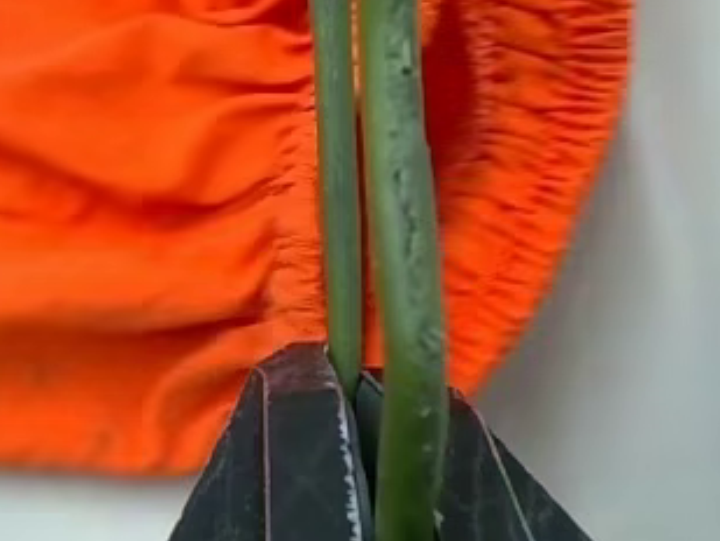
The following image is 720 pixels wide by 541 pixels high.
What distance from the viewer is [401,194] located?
64 millimetres

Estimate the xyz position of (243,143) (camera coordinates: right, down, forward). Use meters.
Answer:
(-0.017, -0.018, 0.133)

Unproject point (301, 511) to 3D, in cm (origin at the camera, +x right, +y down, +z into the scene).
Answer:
(-0.4, 1.7, 6.5)

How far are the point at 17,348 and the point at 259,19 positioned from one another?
0.064m

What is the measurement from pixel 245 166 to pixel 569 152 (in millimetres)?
44

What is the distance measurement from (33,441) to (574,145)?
9.2 centimetres

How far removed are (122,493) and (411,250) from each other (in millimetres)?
90

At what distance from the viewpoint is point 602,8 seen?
12.8 centimetres

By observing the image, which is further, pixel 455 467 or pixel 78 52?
pixel 78 52

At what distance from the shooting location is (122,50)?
0.459ft

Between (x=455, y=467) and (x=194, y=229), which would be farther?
(x=194, y=229)

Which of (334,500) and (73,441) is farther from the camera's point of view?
(73,441)

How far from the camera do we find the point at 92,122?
0.137 m

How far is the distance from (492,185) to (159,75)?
0.172 ft

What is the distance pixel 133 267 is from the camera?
132mm

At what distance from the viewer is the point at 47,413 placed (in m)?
0.141

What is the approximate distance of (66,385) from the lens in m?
0.141

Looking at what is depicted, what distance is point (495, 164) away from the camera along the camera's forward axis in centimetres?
12.5

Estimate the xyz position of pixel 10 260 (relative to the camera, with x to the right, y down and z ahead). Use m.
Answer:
(-0.055, -0.002, 0.142)

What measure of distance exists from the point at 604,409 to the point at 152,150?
78mm

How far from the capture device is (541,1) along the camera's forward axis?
126 mm
